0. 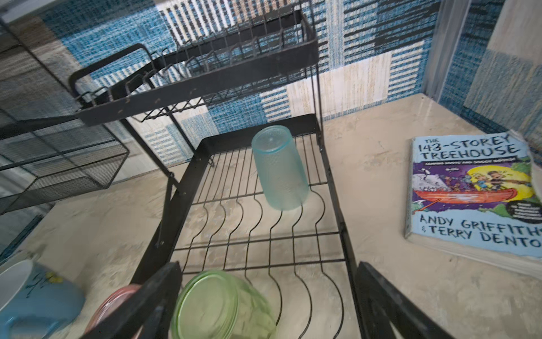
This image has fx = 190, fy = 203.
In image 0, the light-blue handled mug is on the left.
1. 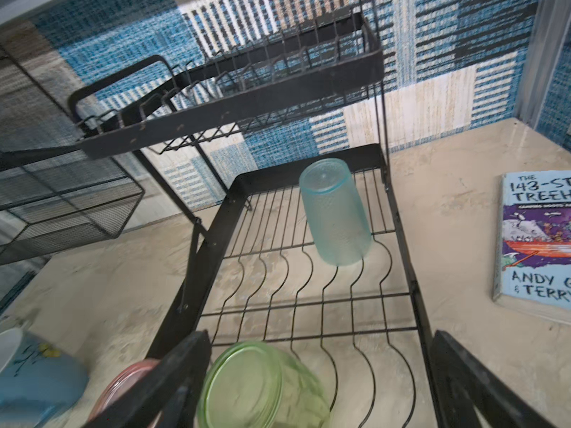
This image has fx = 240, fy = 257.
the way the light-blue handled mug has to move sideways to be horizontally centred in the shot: right.
